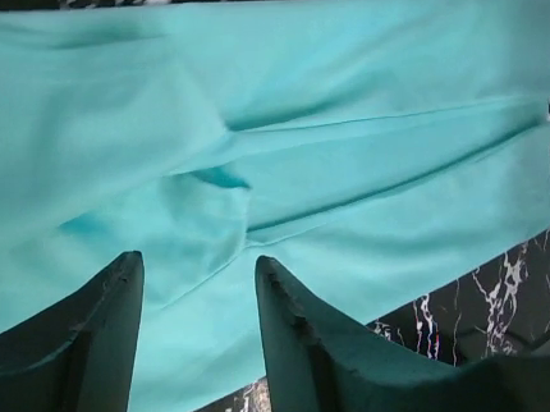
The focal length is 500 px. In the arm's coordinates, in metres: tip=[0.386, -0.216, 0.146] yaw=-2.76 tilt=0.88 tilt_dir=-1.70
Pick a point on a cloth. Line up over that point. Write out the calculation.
Cloth: pixel (358, 140)
Where the gripper would land: (88, 217)
Offset right in the picture ≈ 0.197 m
Offset up in the picture ≈ 0.039 m
Picture right, in the arm's axes = (cos(yaw), sin(yaw)) = (cos(-2.76), sin(-2.76)) = (-0.928, -0.372)
Picture up, in the arm's axes = (-sin(yaw), cos(yaw)) = (0.372, -0.928)
Move = offset right · picture right + offset up · picture up = 0.197 · (-0.928, -0.372) + 0.039 · (0.372, -0.928) = (-0.168, -0.109) m
New position = tip + move = (0.386, -0.216) + (-0.168, -0.109) = (0.218, -0.325) m
Distance to move = √((-0.168)² + (-0.109)²) = 0.200 m
Lined up already (within 0.02 m)? 0.200 ≥ 0.02, so no
